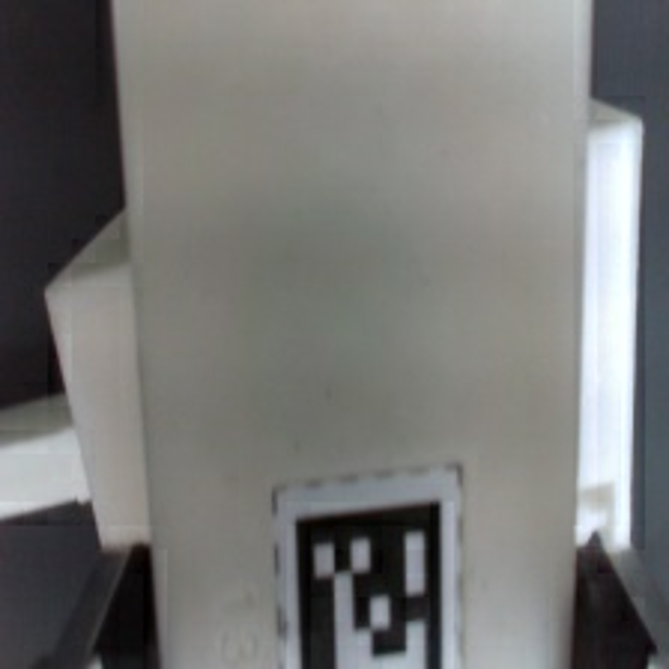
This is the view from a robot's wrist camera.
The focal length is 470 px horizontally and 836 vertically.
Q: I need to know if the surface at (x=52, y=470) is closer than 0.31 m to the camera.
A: yep
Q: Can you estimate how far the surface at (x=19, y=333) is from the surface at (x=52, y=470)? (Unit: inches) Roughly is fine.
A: around 2 in
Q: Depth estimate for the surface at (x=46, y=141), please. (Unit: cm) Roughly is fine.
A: around 22 cm
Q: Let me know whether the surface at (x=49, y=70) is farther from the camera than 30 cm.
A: nope
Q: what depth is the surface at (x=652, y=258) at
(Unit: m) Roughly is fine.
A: around 0.23 m
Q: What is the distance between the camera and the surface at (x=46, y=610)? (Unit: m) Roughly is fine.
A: around 0.27 m
